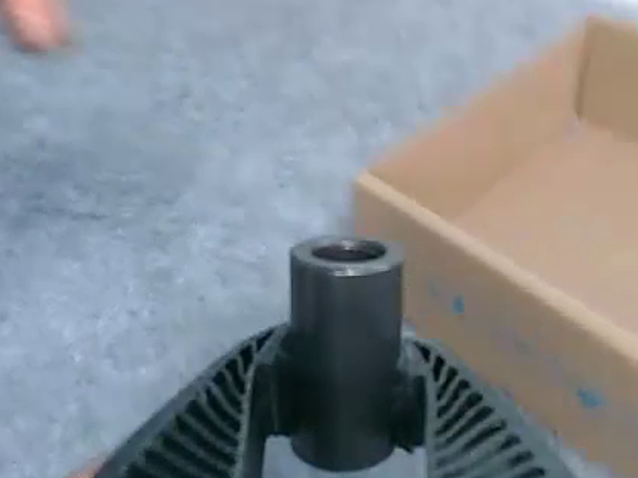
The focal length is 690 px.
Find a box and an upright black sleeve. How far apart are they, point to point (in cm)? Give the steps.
Box: at (490, 271), depth ≈ 19.2 cm
Upright black sleeve: at (345, 333), depth ≈ 10.5 cm
Offset across the image ≈ 3.5 cm
Depth offset = 19.2 - 10.5 = 8.7 cm
Distance = √(offset across the image² + depth offset²) = √(3.5² + 8.7²) = 9.4 cm
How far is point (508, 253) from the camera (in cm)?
26.2
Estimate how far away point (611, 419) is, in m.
0.186
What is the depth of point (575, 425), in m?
0.200
